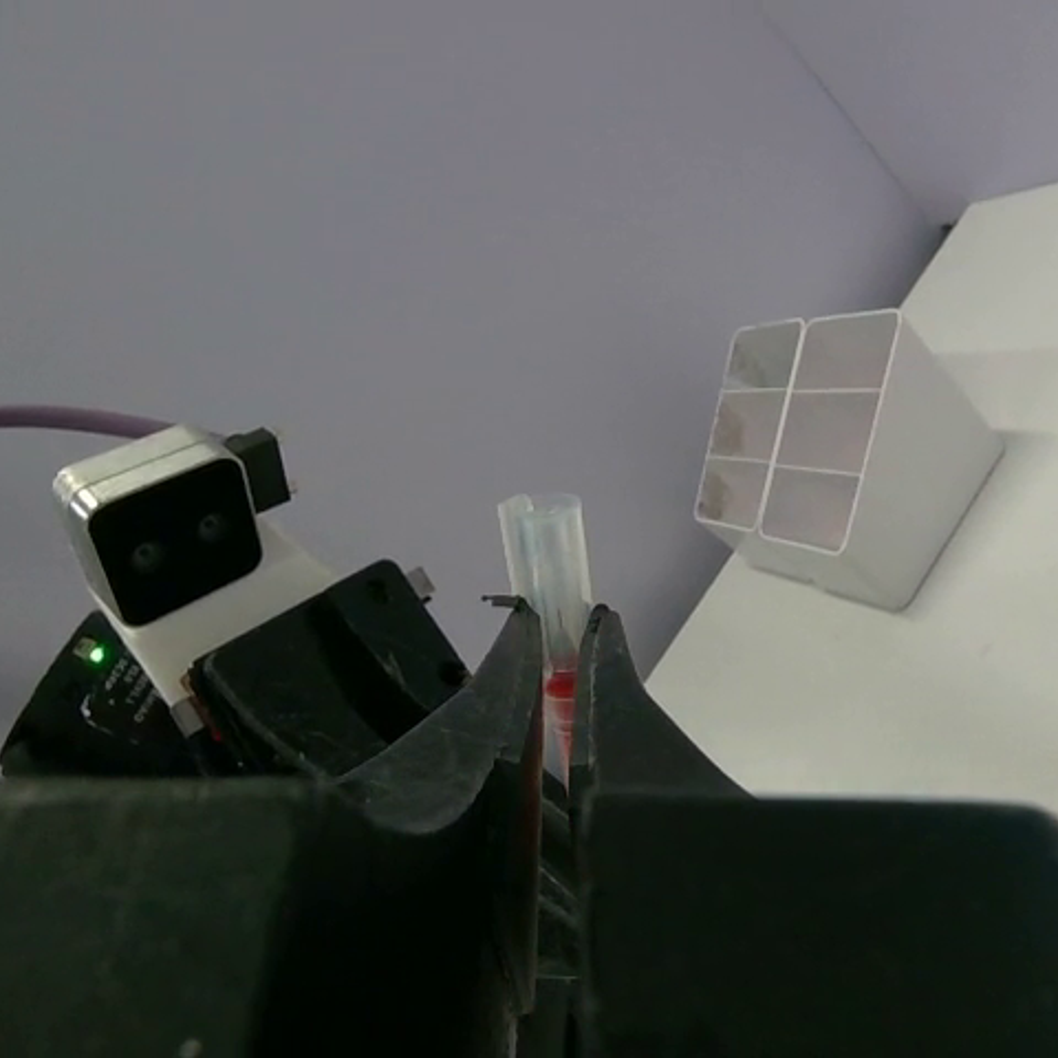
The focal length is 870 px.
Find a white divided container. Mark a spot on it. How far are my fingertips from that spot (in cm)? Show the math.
Where the fingertips would meet: pixel (567, 634), depth ≈ 14.9 cm
White divided container: pixel (843, 490), depth ≈ 57.4 cm
Forward = object depth − fingertip depth = 57.4 − 14.9 = 42.5 cm
Right of the fingertips ≈ 16.6 cm
Down from the fingertips ≈ -4.1 cm
Total distance = √(forward² + right² + down²) = √(42.5² + 16.6² + (-4.1)²) = 45.8 cm
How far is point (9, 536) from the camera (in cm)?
58.3
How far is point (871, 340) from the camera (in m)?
0.571
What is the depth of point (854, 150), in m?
0.829
